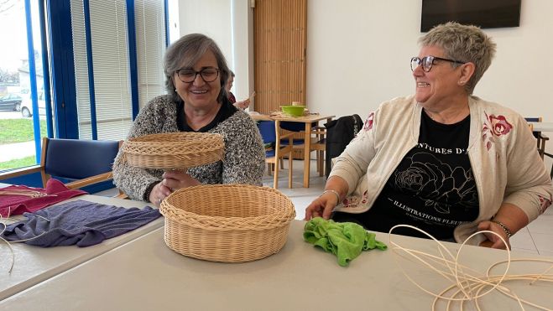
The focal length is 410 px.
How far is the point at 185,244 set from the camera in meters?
0.86

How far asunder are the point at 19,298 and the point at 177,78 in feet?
3.33

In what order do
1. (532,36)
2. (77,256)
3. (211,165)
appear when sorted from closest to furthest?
(77,256) < (211,165) < (532,36)

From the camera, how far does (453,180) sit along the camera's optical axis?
54.5 inches

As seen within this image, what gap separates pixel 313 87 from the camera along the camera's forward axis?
5855mm

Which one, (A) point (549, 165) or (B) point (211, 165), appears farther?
(A) point (549, 165)

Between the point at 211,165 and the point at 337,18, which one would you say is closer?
the point at 211,165

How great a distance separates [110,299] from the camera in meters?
0.70

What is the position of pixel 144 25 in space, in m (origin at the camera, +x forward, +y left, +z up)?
(4.82, 1.54, 1.52)

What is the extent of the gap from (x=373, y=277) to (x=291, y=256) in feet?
0.60

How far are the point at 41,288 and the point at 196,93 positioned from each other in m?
0.96

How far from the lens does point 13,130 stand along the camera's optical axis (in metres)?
3.56

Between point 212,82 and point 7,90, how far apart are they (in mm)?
2818

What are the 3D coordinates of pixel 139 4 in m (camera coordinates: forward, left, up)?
(4.73, 1.57, 1.73)

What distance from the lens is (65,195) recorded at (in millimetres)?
1354

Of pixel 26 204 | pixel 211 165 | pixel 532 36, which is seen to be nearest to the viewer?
pixel 26 204

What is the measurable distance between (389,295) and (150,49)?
4.77 meters

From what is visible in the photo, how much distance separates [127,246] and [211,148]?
305 millimetres

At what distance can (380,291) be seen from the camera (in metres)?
0.75

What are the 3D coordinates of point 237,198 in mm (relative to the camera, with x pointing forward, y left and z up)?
(1099, 105, -114)

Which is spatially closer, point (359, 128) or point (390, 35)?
point (359, 128)

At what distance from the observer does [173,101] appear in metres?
1.71

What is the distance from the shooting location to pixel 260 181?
5.16ft
